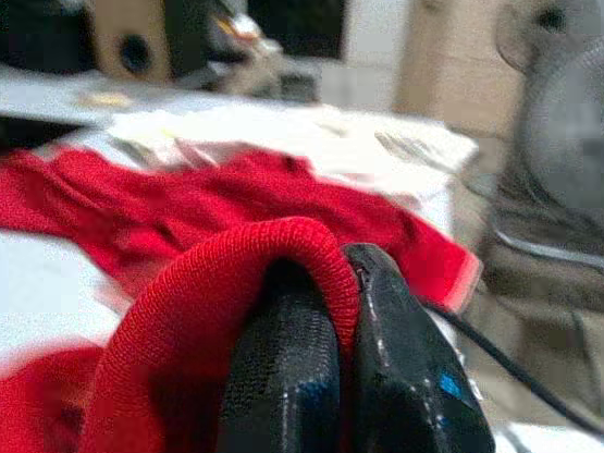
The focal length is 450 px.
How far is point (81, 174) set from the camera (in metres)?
0.526

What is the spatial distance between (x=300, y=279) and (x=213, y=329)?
0.017 meters

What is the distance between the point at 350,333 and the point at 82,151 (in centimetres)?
62.2

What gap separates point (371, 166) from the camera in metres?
0.586

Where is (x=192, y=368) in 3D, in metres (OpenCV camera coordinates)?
(-0.019, 0.025, 0.076)

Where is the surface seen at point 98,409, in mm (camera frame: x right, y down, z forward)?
(-37, 33, 78)

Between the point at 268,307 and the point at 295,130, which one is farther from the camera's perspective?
the point at 295,130

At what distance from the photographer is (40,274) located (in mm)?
449

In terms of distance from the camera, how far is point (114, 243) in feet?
1.522

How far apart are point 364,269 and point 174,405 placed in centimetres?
4.2

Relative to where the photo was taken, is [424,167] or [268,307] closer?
[268,307]

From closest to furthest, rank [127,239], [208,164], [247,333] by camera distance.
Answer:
[247,333] → [127,239] → [208,164]

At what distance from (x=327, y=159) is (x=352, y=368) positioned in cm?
52.4

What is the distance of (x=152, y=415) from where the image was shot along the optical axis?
7.9 centimetres

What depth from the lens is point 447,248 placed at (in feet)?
1.657

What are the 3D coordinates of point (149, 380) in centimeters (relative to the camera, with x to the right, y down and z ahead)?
(-2.6, 2.6, 7.5)

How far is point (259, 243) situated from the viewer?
0.219ft

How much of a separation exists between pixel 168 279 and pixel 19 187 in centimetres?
58.9

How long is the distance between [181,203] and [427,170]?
395 millimetres

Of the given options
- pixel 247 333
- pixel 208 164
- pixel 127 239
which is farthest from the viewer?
pixel 208 164

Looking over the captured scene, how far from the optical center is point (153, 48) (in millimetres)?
1102

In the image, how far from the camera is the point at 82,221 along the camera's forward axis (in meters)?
0.498

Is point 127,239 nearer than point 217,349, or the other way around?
point 217,349
